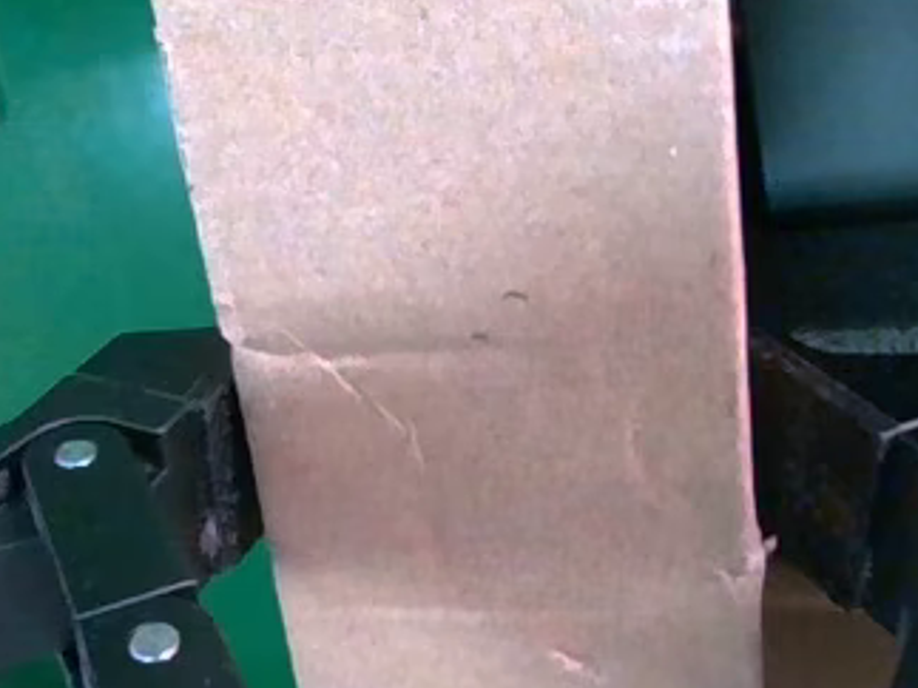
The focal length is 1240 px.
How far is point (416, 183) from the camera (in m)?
0.126
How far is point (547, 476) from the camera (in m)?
0.134
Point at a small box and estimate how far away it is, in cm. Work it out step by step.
Pixel: (470, 208)
Edges: (214, 297), (736, 186)
Size in the image = sqrt((736 - 214)^2 + (297 - 186)^2) = 534 px
Real size: about 5.6 cm
Distance from the camera = focal length * real size / size in the image = 1240 * 5.6 / 534 = 13.0 cm
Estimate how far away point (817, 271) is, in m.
0.409
